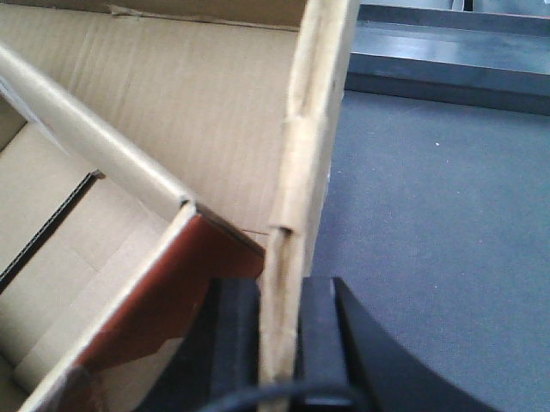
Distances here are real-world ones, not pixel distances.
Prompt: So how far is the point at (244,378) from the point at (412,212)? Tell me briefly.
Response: Just about 60.4 cm.

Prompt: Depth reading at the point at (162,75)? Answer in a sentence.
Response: It's roughly 32.4 cm from the lens.

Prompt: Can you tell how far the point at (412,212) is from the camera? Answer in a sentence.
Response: The depth is 64.3 cm.

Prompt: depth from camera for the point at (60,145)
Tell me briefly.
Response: Estimated at 34.0 cm.

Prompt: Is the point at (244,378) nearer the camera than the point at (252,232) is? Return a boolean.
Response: true

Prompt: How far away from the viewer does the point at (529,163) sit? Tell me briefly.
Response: Maybe 61.1 cm.

